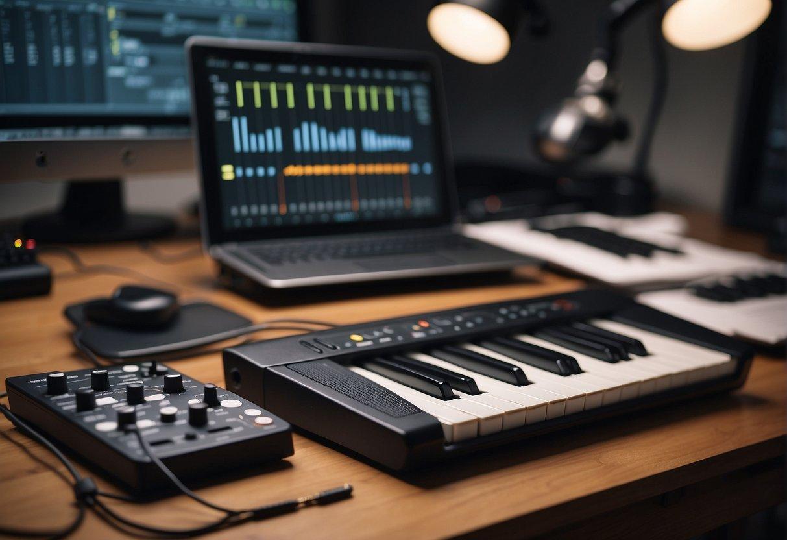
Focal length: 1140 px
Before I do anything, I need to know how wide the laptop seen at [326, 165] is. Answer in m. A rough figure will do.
0.33 m
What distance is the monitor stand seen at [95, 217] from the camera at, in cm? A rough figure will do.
160 cm
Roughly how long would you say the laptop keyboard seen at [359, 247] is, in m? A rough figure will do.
0.27 m
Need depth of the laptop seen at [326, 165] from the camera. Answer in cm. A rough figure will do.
141 cm
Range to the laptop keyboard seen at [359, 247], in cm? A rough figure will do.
137 cm
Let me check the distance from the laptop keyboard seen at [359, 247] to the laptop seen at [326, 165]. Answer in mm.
118 mm
